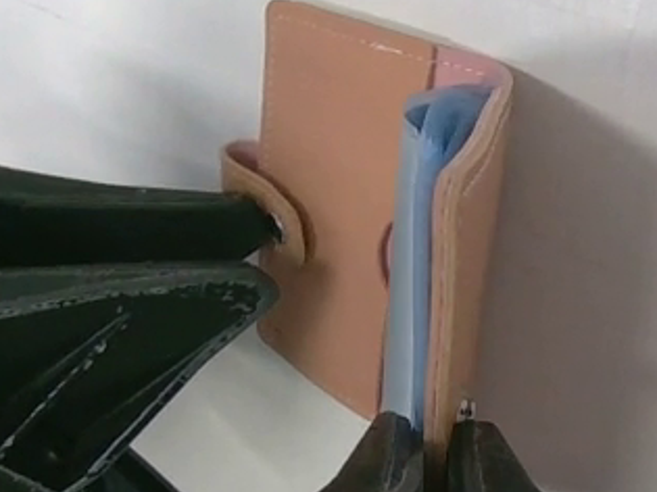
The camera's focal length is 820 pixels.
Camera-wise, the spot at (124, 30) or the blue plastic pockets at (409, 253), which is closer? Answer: the blue plastic pockets at (409, 253)
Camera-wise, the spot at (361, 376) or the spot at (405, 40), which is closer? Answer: the spot at (405, 40)
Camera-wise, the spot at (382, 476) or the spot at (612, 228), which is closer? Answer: the spot at (382, 476)
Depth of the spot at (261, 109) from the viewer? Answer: 24.3 cm
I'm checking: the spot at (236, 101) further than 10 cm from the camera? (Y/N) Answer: Y
